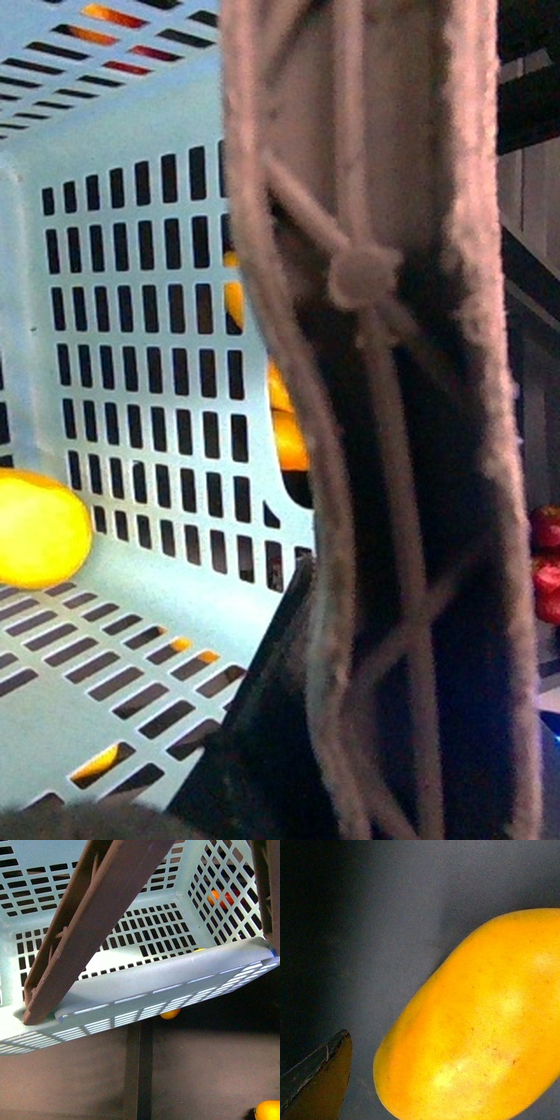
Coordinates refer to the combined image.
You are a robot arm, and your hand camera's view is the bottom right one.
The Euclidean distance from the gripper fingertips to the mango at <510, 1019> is 1.3cm.
